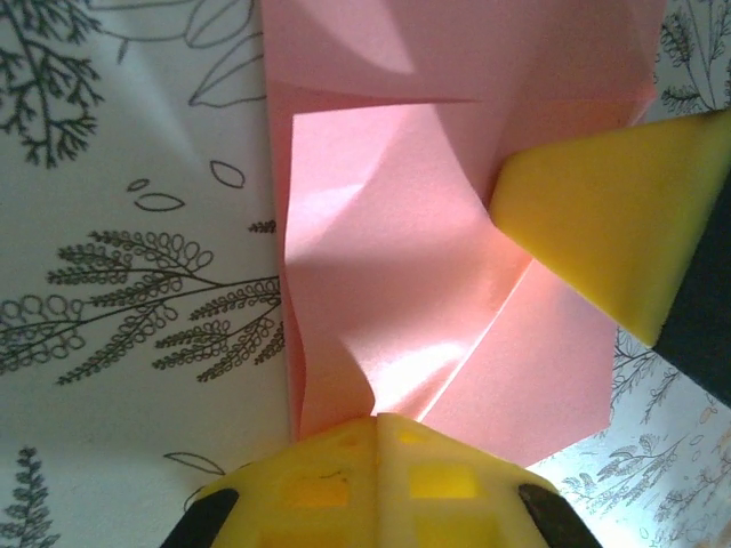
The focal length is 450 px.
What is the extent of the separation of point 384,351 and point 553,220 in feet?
0.13

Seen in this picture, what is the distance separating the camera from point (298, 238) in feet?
0.24

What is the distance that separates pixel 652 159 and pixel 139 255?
76 mm

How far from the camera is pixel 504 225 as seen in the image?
0.09 meters

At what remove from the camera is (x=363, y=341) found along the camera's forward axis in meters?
0.09

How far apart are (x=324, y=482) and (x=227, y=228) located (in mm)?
43

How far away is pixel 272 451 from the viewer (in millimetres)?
84

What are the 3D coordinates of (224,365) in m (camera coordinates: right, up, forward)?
(-0.024, -0.015, 0.074)

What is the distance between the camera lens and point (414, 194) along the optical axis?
0.268 ft

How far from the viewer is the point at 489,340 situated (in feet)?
0.34

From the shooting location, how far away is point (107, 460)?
69mm

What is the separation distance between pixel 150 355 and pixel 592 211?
0.241ft

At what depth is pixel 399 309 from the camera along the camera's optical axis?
8.8 centimetres

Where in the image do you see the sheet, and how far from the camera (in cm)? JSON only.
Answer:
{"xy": [388, 285], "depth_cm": 8.5}

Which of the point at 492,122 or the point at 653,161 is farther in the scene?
the point at 492,122

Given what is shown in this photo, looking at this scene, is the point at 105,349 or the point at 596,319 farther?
the point at 596,319

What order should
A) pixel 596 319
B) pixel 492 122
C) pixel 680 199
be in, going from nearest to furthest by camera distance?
pixel 680 199
pixel 492 122
pixel 596 319

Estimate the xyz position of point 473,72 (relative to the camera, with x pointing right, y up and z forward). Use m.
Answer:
(0.019, 0.037, 0.081)
